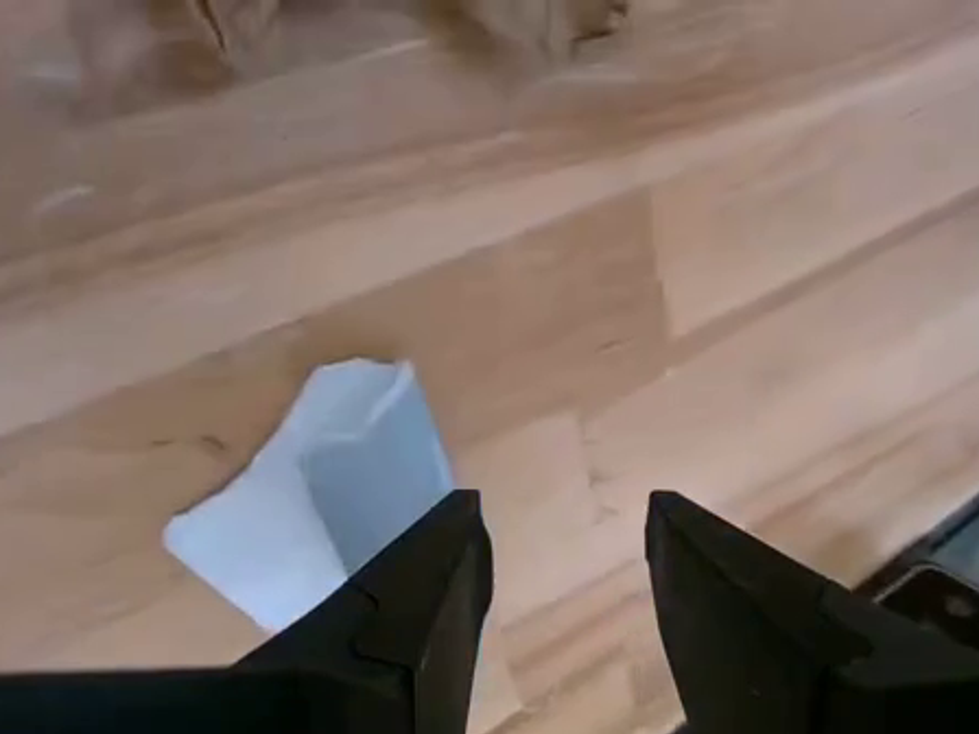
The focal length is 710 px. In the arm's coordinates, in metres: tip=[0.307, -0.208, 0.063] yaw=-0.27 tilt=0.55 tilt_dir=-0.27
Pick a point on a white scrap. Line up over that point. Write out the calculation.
White scrap: pixel (315, 492)
Spot straight below the gripper: (412, 406)
Offset right in the image ≈ -0.024 m
Offset up in the image ≈ -0.016 m
Image right, in the arm's axes = (cos(yaw), sin(yaw)) = (cos(-0.27), sin(-0.27)) = (0.964, -0.267)
Image up, in the arm's axes = (-sin(yaw), cos(yaw)) = (0.267, 0.964)
Move = offset right * image right + offset up * image up = -0.024 * (0.964, -0.267) + (-0.016) * (0.267, 0.964) = (-0.027, -0.009) m
Target = tip + move = (0.307, -0.208) + (-0.027, -0.009) = (0.280, -0.217) m
Length of the move = sqrt((-0.027)^2 + (-0.009)^2) = 0.028 m
Lined up before the move (within 0.02 m)? 0.028 >= 0.02, so no
